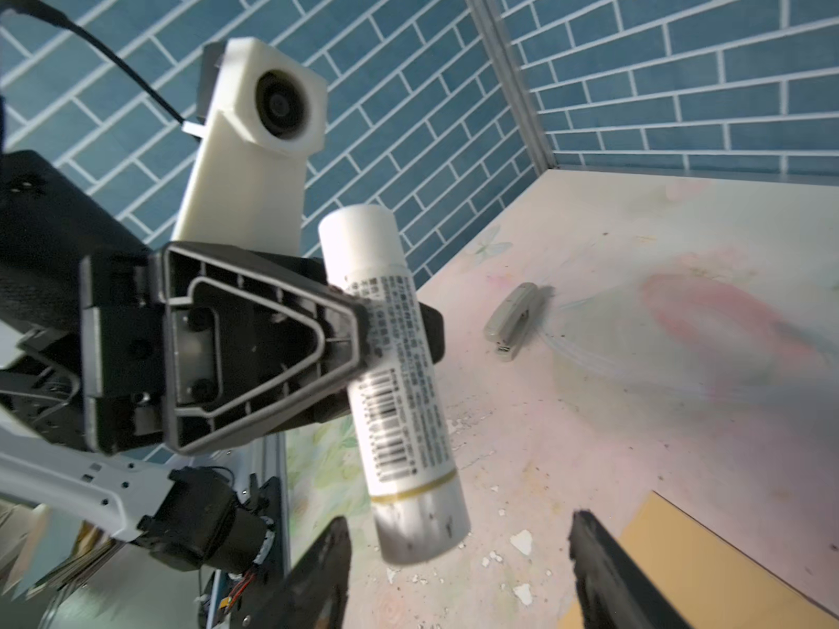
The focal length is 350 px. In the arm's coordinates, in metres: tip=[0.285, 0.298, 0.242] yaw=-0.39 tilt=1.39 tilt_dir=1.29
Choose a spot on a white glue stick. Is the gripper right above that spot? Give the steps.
White glue stick: pixel (400, 392)
Spot straight below the gripper: (452, 532)
Error right in the image: about 0.002 m
Error up in the image: about 0.020 m
Image right, in the arm's axes = (cos(yaw), sin(yaw)) = (cos(-0.39), sin(-0.39)) = (0.925, -0.380)
Image up, in the arm's axes = (-sin(yaw), cos(yaw)) = (0.380, 0.925)
Move = error right * image right + error up * image up = 0.002 * (0.925, -0.380) + 0.020 * (0.380, 0.925) = (0.009, 0.018) m
New position = tip + move = (0.285, 0.298) + (0.009, 0.018) = (0.294, 0.316) m
Length of the move = sqrt(0.009^2 + 0.018^2) = 0.02012 m
Lined up (within 0.02 m)? 0.02012 >= 0.02, so no
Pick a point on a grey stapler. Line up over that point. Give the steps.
Grey stapler: pixel (513, 321)
Spot straight below the gripper: (452, 532)
Error right in the image: about -0.018 m, ignoring height (the point only appears right of the landing spot because of the viewpoint)
Error up in the image: about 0.313 m
Image right, in the arm's axes = (cos(yaw), sin(yaw)) = (cos(-0.39), sin(-0.39)) = (0.925, -0.380)
Image up, in the arm's axes = (-sin(yaw), cos(yaw)) = (0.380, 0.925)
Move = error right * image right + error up * image up = -0.018 * (0.925, -0.380) + 0.313 * (0.380, 0.925) = (0.102, 0.296) m
New position = tip + move = (0.285, 0.298) + (0.102, 0.296) = (0.387, 0.594) m
Length of the move = sqrt(0.102^2 + 0.296^2) = 0.313 m
Lined up to begin with (within 0.02 m)? 0.313 >= 0.02, so no
